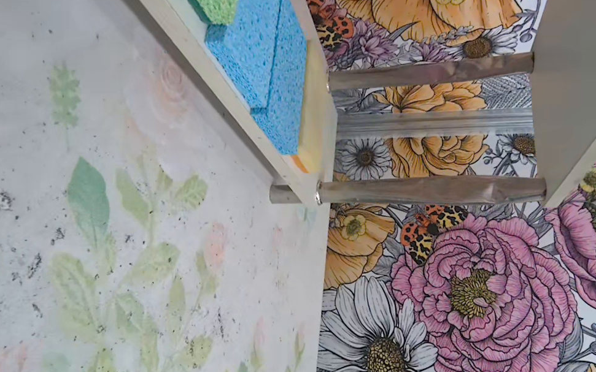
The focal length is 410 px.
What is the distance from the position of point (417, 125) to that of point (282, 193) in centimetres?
52.8

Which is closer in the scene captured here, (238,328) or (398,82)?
(238,328)

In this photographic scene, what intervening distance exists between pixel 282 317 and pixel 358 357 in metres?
0.325

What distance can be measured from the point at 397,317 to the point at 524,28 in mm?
566

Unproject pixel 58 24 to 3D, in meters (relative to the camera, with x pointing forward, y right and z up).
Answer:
(0.251, -0.134, 0.085)

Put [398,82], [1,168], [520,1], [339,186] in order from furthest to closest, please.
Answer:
[520,1], [398,82], [339,186], [1,168]

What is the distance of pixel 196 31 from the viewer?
0.263m

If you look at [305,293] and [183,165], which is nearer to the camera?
[183,165]

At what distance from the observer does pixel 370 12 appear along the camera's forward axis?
729 millimetres

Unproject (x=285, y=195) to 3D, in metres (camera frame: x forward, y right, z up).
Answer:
(0.551, -0.014, -0.012)

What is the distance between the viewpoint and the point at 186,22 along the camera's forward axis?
25.5cm

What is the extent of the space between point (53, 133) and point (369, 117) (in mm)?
819

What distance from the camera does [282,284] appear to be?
59.4 centimetres

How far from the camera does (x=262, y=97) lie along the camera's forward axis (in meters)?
0.329

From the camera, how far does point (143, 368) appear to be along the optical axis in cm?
31.0

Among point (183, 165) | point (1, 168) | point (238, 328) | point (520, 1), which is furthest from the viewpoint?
point (520, 1)

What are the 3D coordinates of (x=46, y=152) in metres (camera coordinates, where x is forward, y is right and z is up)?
(0.241, -0.136, 0.017)

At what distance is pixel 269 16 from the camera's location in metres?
0.340

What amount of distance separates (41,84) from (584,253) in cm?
91.3

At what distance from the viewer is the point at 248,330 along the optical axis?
48.0 centimetres

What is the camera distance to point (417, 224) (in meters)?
0.903

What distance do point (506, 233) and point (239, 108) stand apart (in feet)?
2.368

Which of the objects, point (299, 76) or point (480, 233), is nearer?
point (299, 76)
